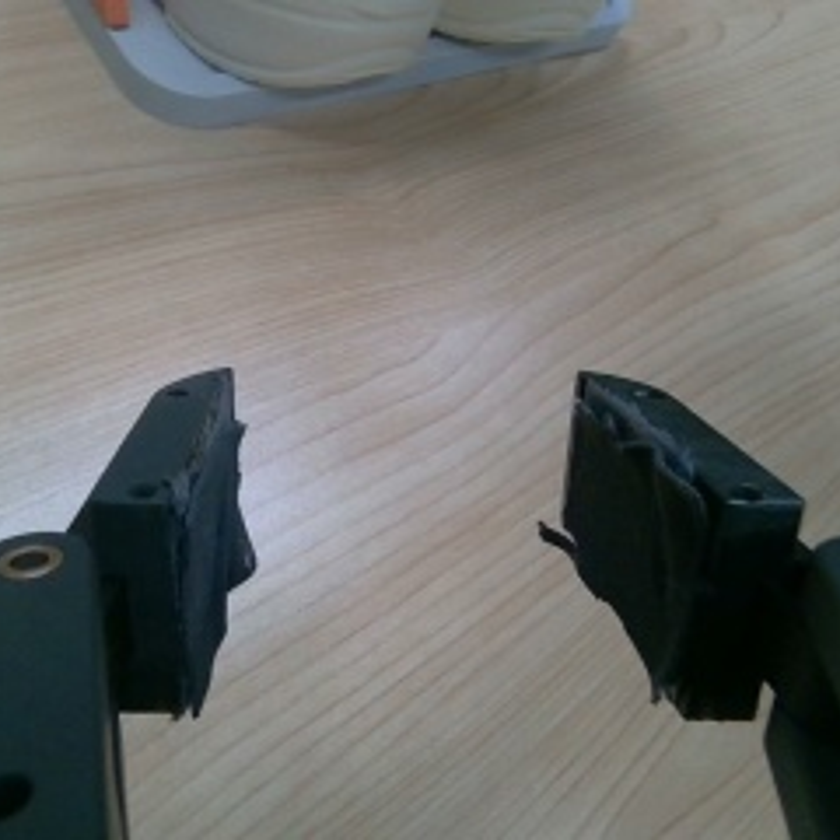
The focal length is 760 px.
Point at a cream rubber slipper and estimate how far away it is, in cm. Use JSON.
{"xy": [281, 43], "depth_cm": 21.8}
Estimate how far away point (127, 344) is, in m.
0.189
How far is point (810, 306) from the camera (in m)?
0.298
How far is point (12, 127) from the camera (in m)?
0.207
